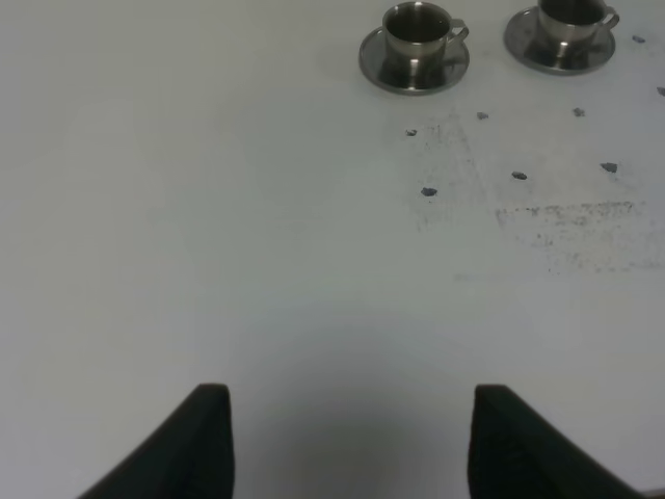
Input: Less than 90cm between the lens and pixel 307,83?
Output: yes
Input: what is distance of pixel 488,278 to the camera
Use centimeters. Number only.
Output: 42.0
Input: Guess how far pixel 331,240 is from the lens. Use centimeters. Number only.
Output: 44.0
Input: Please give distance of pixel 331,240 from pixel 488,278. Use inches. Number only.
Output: 4.3
